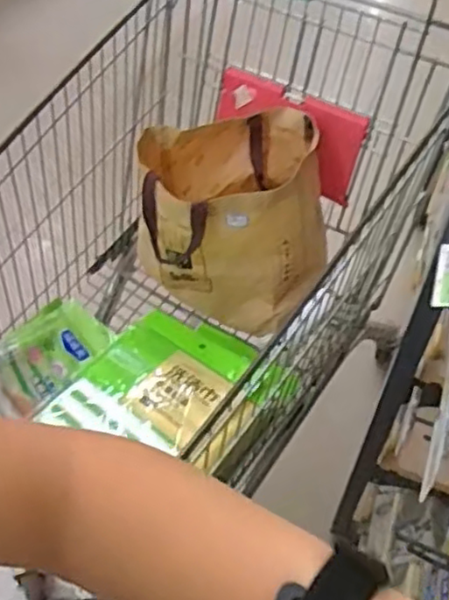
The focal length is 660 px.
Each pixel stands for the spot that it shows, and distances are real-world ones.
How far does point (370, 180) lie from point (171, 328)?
1.281 ft

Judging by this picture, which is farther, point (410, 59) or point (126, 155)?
point (126, 155)

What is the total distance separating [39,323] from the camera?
3.395 feet

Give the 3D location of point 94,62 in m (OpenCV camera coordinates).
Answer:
(-0.191, -0.350, 0.932)

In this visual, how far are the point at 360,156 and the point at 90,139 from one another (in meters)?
0.424

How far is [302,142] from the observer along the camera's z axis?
1011mm

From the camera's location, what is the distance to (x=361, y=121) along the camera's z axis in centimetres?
97.8

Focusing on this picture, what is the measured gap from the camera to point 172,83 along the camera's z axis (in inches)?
44.39

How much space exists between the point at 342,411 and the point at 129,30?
949mm

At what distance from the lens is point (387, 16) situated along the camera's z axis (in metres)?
0.879

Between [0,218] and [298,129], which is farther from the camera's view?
[298,129]

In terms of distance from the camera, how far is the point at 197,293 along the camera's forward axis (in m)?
1.087

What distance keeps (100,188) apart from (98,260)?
5.75 inches

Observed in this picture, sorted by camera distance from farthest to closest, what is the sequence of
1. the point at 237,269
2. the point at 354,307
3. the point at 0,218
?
the point at 354,307, the point at 237,269, the point at 0,218

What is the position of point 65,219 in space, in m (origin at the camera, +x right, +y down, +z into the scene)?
(-0.252, -0.130, 1.034)

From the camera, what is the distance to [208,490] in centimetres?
30.0

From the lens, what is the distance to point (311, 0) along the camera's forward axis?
92.2cm

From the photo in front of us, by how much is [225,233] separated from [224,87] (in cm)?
29.9

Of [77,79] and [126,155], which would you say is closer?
[77,79]

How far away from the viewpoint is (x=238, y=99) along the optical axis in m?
1.068

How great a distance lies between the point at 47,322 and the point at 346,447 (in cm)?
77.9

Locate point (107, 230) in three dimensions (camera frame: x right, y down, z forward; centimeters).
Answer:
(-20.8, -12.5, 115.9)

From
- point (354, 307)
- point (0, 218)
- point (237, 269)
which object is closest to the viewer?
point (0, 218)
